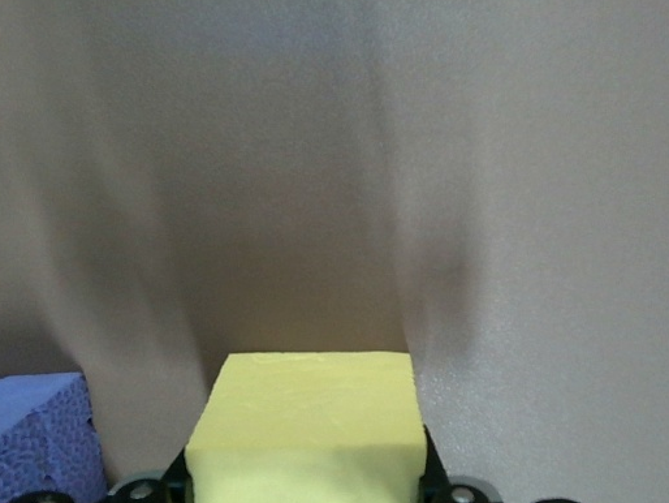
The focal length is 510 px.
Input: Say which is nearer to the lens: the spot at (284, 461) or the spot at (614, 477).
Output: The spot at (284, 461).
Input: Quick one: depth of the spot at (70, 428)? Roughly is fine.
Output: 7 in.
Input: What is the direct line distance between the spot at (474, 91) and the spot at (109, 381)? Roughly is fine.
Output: 6 in.
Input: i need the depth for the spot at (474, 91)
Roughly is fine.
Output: 6 in.
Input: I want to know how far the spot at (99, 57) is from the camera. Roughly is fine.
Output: 6 in.
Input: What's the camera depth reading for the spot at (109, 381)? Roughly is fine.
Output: 7 in.
